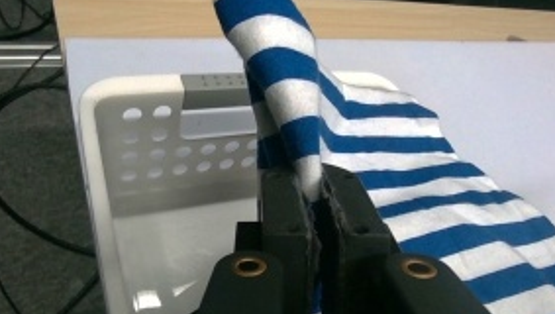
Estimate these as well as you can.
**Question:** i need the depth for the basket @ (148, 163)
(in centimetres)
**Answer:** Depth: 22.4 centimetres.

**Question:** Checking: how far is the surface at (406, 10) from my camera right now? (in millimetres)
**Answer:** Its depth is about 529 millimetres.

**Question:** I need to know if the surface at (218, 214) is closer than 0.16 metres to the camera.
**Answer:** no

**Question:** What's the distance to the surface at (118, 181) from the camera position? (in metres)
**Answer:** Around 0.223 metres.

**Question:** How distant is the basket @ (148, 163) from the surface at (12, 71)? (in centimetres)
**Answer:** Roughly 110.9 centimetres in a straight line.

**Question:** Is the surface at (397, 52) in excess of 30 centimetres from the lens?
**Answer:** yes

